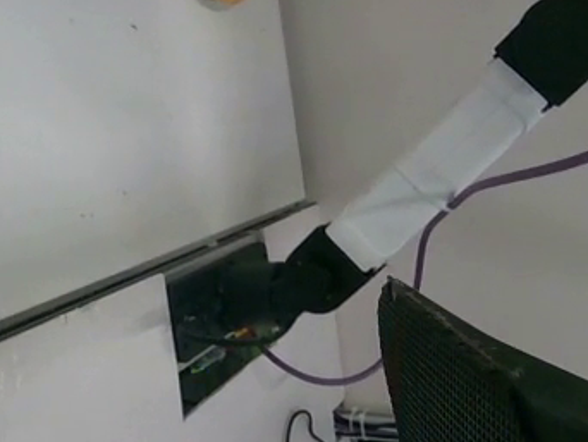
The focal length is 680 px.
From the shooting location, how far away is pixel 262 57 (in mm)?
797

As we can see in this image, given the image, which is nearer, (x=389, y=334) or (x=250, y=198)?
(x=389, y=334)

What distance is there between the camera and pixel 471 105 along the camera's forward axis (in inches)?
20.38

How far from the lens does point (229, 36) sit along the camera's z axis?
719mm

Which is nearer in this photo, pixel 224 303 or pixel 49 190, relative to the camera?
pixel 49 190

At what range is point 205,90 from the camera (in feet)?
2.174

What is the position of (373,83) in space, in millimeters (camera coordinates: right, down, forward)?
(98, -173, 864)

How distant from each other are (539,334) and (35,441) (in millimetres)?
632

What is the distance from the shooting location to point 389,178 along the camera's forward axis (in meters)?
0.548

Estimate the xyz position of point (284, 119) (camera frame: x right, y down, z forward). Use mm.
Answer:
(-14, -126, 845)

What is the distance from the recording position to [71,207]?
46.8 centimetres

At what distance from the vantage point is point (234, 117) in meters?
0.719

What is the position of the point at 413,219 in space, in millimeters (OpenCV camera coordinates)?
(92, -2, 550)

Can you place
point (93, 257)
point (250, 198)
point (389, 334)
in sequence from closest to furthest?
point (389, 334) < point (93, 257) < point (250, 198)

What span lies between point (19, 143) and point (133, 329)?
6.85 inches

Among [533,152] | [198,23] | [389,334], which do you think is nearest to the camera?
[389,334]

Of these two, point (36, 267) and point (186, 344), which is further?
point (186, 344)

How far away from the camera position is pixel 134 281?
527mm

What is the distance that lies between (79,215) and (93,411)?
0.141 m

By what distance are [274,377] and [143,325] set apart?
260 millimetres

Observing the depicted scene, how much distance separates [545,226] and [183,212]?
0.447 meters

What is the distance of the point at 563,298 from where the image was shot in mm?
835

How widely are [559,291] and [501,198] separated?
127 mm
